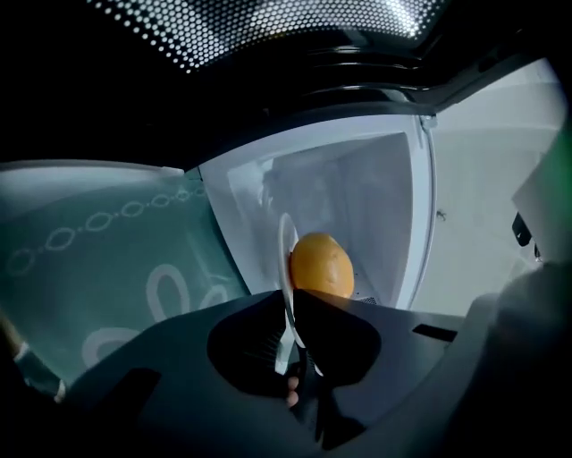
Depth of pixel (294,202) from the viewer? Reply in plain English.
Looking through the camera, pixel (294,202) is about 39.4 cm away.
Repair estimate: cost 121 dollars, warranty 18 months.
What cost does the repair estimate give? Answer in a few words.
121 dollars
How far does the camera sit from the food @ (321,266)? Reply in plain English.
The estimated depth of the food @ (321,266) from the camera is 11.5 cm.
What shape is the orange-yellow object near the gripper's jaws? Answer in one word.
Round
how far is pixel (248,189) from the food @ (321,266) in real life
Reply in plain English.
The 3D distance between the food @ (321,266) and pixel (248,189) comes to 10.2 cm.
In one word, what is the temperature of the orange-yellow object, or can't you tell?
Unknown
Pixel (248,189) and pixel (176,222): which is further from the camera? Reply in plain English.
Of pixel (248,189) and pixel (176,222), the one sitting further away is pixel (248,189).
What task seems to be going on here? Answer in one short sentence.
A gripper seems to be moving a thin white item into or out of a pale, box-like compartment.
